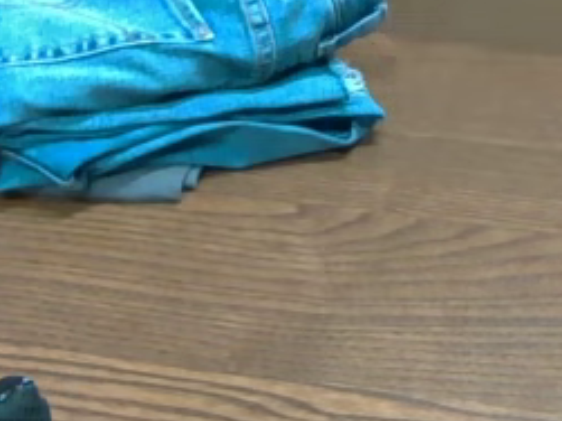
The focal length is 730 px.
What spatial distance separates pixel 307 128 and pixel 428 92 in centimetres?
13.0

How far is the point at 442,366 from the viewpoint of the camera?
31.2 cm

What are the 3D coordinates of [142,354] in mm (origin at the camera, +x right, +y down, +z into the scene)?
(-57, 61, 327)

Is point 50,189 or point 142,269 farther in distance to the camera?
point 50,189

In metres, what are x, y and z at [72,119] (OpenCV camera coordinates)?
(-0.104, -0.047, 0.390)

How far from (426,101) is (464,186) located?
4.27 inches

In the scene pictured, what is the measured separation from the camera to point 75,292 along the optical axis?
36.2 centimetres

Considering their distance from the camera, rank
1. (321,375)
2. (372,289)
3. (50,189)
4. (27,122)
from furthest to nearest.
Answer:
(50,189)
(27,122)
(372,289)
(321,375)

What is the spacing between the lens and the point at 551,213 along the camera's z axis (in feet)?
1.304

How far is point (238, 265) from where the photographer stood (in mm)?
372

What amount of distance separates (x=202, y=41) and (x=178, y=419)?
199 millimetres

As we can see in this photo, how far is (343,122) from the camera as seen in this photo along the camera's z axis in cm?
44.3

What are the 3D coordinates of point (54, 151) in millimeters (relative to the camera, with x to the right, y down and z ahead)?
(-113, -31, 392)

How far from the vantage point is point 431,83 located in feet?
1.744

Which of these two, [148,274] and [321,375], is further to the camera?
[148,274]

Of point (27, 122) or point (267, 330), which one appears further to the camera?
point (27, 122)

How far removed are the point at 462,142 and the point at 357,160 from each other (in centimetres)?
7.4

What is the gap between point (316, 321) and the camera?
1.111 feet

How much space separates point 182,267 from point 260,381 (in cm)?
8.4

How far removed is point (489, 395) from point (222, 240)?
0.159m

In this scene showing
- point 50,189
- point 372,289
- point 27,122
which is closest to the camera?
point 372,289

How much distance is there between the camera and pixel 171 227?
400 mm

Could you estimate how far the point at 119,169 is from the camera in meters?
0.411
